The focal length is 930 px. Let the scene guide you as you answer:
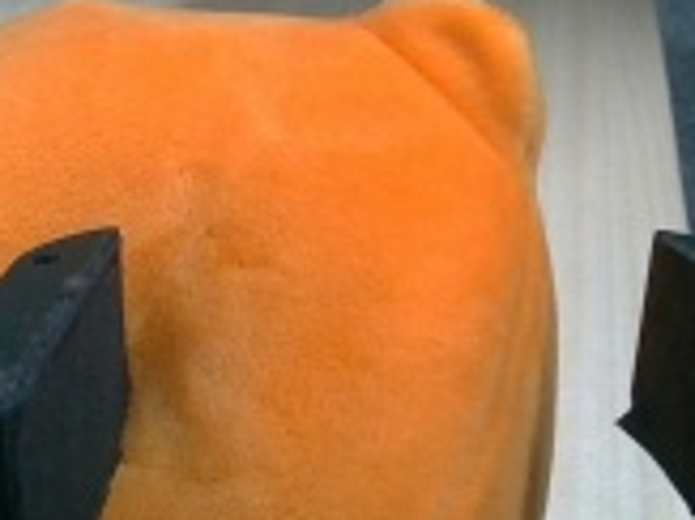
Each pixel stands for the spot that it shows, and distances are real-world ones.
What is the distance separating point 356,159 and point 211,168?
16 mm

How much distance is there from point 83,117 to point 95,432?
3.9cm

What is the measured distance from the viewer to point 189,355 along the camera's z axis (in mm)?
93

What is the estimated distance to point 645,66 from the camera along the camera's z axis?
296 millimetres

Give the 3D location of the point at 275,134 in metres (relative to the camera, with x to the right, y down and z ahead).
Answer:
(-0.009, -0.016, 0.113)

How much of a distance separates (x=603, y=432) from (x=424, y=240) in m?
0.13

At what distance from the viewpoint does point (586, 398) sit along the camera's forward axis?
0.698 ft

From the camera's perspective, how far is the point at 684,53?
136.9 cm

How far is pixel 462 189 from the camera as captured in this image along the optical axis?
102 millimetres

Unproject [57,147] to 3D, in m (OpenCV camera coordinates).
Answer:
(-0.032, -0.013, 0.100)

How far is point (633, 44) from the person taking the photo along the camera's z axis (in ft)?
0.99

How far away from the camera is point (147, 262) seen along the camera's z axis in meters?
0.10

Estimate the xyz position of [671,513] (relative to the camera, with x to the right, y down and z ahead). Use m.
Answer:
(0.067, 0.053, 0.197)

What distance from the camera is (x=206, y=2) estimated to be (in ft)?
0.94

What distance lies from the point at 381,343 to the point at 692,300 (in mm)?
34

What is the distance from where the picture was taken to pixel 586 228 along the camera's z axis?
0.25 m
